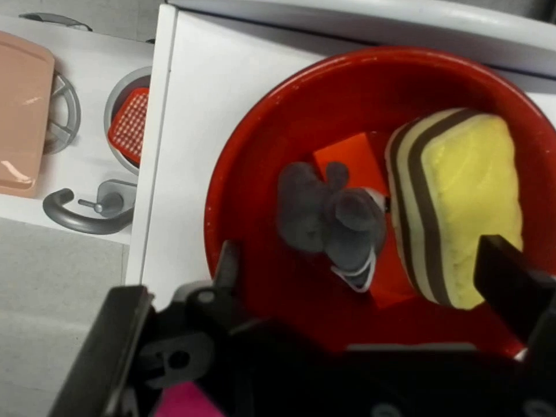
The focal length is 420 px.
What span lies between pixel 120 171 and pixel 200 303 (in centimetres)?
58.1

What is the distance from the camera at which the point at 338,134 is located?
212 millimetres

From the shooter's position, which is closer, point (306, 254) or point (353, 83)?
point (353, 83)

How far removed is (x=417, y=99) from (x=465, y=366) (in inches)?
5.12

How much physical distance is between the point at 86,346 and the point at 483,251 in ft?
0.44

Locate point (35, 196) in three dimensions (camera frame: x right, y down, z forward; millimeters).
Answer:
(-372, -18, 658)

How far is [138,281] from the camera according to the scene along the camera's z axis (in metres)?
0.26

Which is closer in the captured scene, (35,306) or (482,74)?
(482,74)

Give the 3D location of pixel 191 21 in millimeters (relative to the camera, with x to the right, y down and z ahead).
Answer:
(-45, -97, 222)

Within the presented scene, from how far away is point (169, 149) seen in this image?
0.780 feet

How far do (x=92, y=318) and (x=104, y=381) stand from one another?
4.353 ft

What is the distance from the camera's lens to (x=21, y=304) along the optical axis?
1294 mm

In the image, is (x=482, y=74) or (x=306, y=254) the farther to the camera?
(x=306, y=254)

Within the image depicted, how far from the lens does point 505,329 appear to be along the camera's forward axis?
0.19m

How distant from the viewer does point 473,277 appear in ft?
0.54

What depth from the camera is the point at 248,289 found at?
210 millimetres

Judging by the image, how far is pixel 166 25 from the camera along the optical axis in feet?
0.73

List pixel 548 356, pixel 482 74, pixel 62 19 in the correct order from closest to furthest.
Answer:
pixel 548 356 → pixel 482 74 → pixel 62 19

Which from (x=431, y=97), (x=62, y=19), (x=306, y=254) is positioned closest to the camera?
(x=431, y=97)

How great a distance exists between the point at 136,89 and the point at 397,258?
0.52 metres

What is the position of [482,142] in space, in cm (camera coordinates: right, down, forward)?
(8.1, -2.6, 16.7)

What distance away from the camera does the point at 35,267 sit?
1256 mm

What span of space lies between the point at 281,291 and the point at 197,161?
0.09 meters
